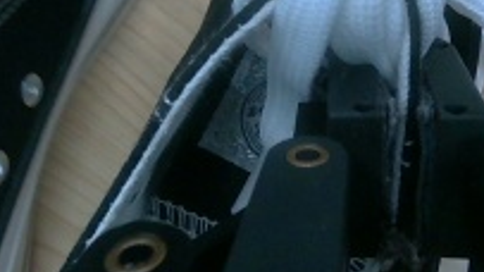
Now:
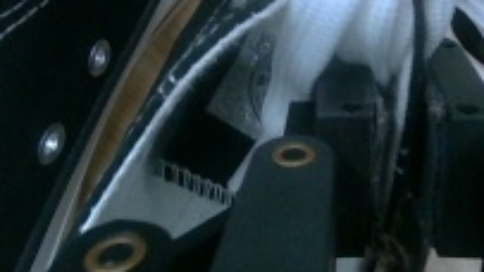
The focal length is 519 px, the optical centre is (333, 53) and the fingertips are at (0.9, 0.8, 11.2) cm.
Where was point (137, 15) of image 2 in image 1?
[62, 48]
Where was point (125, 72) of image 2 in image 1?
[59, 101]
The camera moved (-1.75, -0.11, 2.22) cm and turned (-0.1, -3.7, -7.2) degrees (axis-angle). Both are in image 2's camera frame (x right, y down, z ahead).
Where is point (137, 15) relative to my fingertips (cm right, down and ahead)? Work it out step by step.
Match in image 1: (62, 48)
Lens distortion: small
With the camera's turn undone = (62, 48) rotated by (0.1, 3.7, 7.2) degrees = (106, 16)
Parallax in x = 106 − 137 = -31 px
Pixels from centre = 106 − 333 = -227 px
Depth = (focal length × move right − pixels from centre × move ahead) / parallax = (519 × (-1.75) − (-227) × 2.22) / (-31) = (-908.25 − (-503.94)) / (-31) = -404.31 / (-31) = 13.0 cm
Right of the camera = (x − centre x) × depth / focal length = (137 − 333) × 13.0 / 519 = -4.9 cm
Down from the camera = (y − centre y) × depth / focal length = (15 − 53) × 13.0 / 519 = -1.0 cm
From the fingertips = (right, down, depth) − fingertips = (-4.9, -1.0, 13.0) − (0.9, 0.8, 11.2) = (-5.8, -1.8, 1.8) cm
Between the fingers? no
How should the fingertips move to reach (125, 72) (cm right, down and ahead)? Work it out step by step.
Match in image 1: (59, 101)
Lens distortion: small
With the camera's turn undone = (59, 101) rotated by (0.1, 3.7, 7.2) degrees = (97, 67)
Parallax in x = 97 − 125 = -28 px
Pixels from centre = 97 − 333 = -236 px
Depth = (focal length × move right − pixels from centre × move ahead) / parallax = (519 × (-1.75) − (-236) × 2.22) / (-28) = (-908.25 − (-523.92)) / (-28) = -384.33 / (-28) = 13.7 cm
Right of the camera = (x − centre x) × depth / focal length = (125 − 333) × 13.7 / 519 = -5.5 cm
Down from the camera = (y − centre y) × depth / focal length = (72 − 53) × 13.7 / 519 = 0.5 cm
From the fingertips = (right, down, depth) − fingertips = (-5.5, 0.5, 13.7) − (0.9, 0.8, 11.2) = (-6.4, -0.3, 2.5) cm
Between the fingers? no
